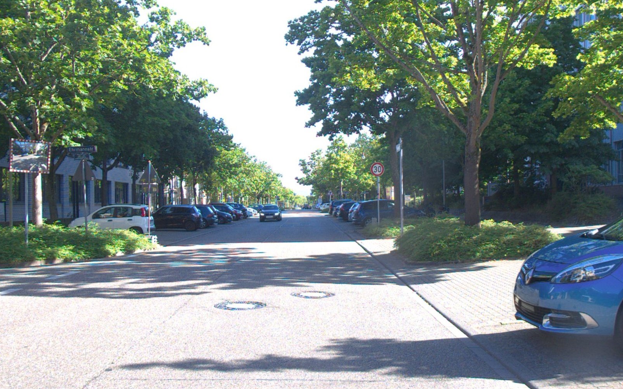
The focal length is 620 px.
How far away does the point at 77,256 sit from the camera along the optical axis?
61.8 feet

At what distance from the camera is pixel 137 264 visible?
16.7 meters

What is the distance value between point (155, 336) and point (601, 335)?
191 inches

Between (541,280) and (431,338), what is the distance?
4.84 ft

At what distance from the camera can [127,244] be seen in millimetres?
20982

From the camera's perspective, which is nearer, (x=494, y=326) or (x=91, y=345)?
(x=91, y=345)

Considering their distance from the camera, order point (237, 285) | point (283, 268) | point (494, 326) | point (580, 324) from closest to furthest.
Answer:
point (580, 324)
point (494, 326)
point (237, 285)
point (283, 268)

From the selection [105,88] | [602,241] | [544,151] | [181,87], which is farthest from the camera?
[544,151]

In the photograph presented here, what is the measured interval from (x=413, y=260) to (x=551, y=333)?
30.6 feet

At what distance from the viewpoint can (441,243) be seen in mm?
15327

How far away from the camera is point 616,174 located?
137ft

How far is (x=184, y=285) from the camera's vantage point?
11891 millimetres

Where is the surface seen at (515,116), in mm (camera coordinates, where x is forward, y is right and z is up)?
(37087, 12169, 4445)

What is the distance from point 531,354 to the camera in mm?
6360

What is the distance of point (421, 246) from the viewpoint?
617 inches

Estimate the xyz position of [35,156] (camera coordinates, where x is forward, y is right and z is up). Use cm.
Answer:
(1885, -826, 107)

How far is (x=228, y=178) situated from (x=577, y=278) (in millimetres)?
64868

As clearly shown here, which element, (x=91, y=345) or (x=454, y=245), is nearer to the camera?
(x=91, y=345)

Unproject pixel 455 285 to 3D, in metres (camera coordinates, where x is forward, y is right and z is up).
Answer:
(11.29, 2.62, -1.59)

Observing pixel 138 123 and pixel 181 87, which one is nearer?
pixel 181 87

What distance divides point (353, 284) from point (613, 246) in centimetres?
638

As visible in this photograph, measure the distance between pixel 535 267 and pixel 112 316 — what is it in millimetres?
5618

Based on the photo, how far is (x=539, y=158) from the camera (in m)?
32.5
